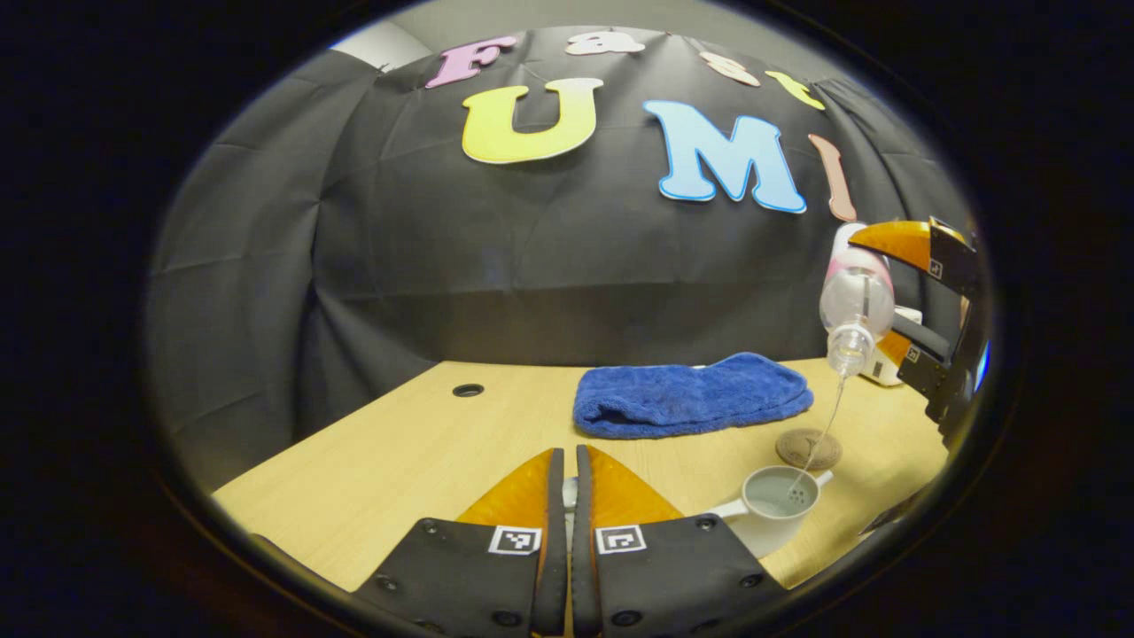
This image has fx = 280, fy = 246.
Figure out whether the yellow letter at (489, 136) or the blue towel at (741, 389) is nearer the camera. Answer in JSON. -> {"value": "blue towel"}
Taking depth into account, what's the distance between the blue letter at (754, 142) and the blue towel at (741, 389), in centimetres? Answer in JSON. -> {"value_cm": 65.8}
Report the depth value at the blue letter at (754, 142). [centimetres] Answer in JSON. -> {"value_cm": 43.5}
